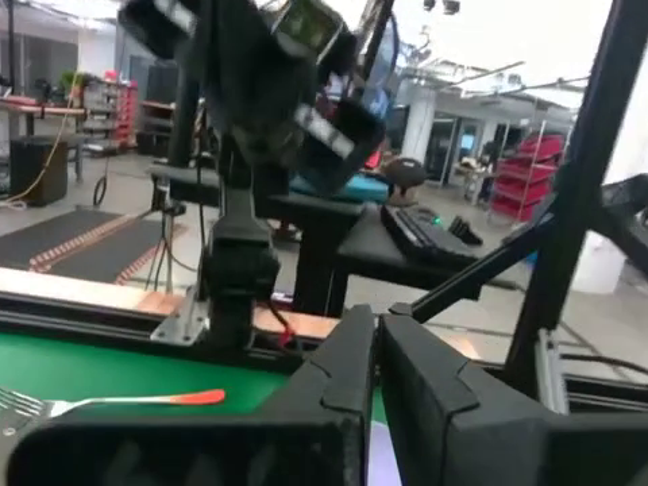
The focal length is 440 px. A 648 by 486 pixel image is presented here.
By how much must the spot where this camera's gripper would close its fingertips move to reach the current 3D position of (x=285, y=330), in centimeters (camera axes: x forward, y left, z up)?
(44.3, 6.1, -9.0)

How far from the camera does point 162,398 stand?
0.421 m

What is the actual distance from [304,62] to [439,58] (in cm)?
429.1

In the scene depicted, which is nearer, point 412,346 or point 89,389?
point 412,346

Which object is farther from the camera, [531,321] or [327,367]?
[531,321]

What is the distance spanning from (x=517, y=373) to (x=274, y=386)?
28.8 cm

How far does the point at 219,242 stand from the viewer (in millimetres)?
469

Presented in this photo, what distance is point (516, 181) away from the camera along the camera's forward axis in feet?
13.574

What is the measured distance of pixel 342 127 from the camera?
1.047 feet

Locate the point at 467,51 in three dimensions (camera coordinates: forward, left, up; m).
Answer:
(4.048, -1.346, 1.787)

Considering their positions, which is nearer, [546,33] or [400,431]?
[400,431]

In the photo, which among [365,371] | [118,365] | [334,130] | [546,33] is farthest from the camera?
[546,33]

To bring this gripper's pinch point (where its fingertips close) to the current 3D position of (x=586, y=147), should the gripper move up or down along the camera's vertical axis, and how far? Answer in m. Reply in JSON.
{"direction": "up", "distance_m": 0.115}

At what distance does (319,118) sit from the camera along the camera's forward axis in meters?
0.319

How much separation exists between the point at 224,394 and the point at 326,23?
365 millimetres

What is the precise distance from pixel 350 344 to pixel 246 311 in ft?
1.415

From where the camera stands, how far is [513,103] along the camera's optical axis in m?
4.167

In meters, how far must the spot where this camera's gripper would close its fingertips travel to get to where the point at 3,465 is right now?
0.348

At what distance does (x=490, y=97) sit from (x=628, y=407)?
4.192m

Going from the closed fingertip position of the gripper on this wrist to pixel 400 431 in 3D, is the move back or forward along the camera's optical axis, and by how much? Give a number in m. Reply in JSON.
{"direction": "back", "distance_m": 0.029}

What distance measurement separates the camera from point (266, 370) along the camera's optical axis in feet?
1.653

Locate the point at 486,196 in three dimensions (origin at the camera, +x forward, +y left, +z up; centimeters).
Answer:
(435.4, -163.8, 46.9)

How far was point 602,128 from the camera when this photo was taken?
41.6 cm

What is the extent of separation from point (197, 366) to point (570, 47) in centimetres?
450.9

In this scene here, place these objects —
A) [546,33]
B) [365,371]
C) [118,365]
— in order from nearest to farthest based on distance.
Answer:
[365,371] → [118,365] → [546,33]

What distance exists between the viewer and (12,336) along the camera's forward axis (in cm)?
48.8

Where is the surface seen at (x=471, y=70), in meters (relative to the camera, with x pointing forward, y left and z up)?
(4.112, -1.405, 1.636)
